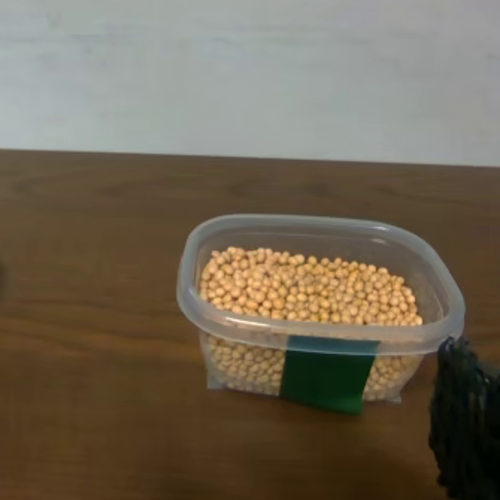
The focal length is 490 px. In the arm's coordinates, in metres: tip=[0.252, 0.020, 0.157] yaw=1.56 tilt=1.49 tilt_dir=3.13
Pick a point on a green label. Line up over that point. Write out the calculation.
Green label: at (324, 373)
Going straight down, the gripper lands: below the picture
Offset right in the picture ≈ 0.077 m
Offset up in the picture ≈ 0.131 m
Picture right, in the arm's axes = (cos(yaw), sin(yaw)) = (cos(1.56), sin(1.56)) = (0.011, 1.000)
Picture up, in the arm's axes = (-sin(yaw), cos(yaw)) = (-1.000, 0.011)
Move = offset right · picture right + offset up · picture up = 0.077 · (0.011, 1.000) + 0.131 · (-1.000, 0.011) = (-0.130, 0.078) m
Goal = tip + move = (0.252, 0.020) + (-0.130, 0.078) = (0.122, 0.098) m
Distance to move = √((-0.130)² + 0.078²) = 0.152 m
Lined up already (within 0.02 m)? 0.152 ≥ 0.02, so no
